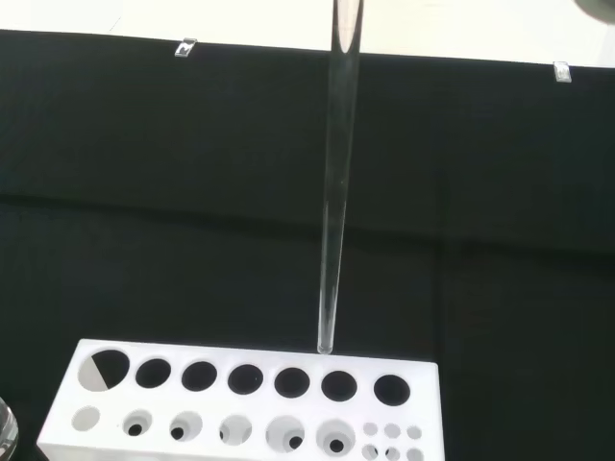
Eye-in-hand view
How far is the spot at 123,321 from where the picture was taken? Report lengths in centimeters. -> 50.1 centimeters
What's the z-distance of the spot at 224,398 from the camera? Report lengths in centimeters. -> 34.9 centimeters
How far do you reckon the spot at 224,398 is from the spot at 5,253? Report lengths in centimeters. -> 32.4 centimeters
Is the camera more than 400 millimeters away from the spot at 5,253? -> yes
